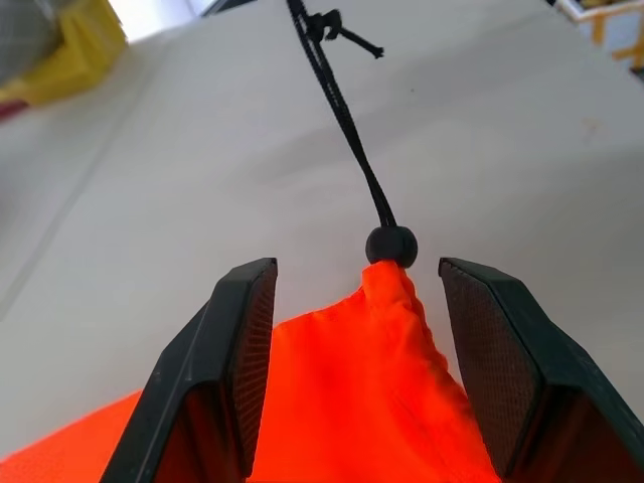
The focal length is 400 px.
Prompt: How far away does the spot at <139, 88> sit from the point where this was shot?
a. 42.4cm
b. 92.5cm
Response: a.

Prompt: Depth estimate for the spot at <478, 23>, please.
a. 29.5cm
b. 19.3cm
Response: a.

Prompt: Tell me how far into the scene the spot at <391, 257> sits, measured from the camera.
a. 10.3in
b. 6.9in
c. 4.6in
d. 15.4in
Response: c.

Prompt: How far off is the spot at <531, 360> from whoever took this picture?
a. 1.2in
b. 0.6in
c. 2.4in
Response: c.

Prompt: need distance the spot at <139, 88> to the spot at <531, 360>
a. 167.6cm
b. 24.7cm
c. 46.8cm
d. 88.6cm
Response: c.

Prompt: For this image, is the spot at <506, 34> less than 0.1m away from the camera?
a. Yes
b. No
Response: b.

